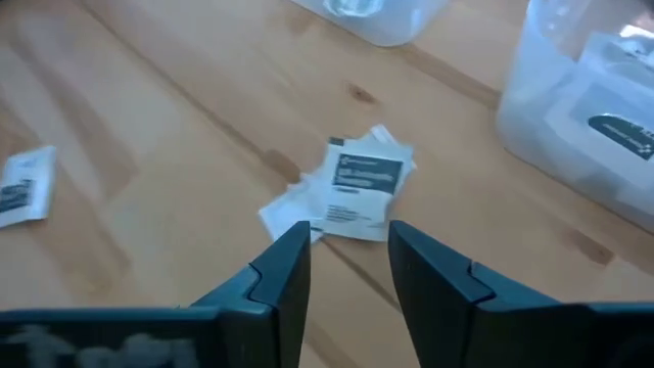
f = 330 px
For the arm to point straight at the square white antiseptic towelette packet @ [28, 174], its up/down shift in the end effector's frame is 2.5 centimeters down.
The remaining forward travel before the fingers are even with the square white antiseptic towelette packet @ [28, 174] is 13.3 centimeters.
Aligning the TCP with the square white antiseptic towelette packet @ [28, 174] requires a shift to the left.
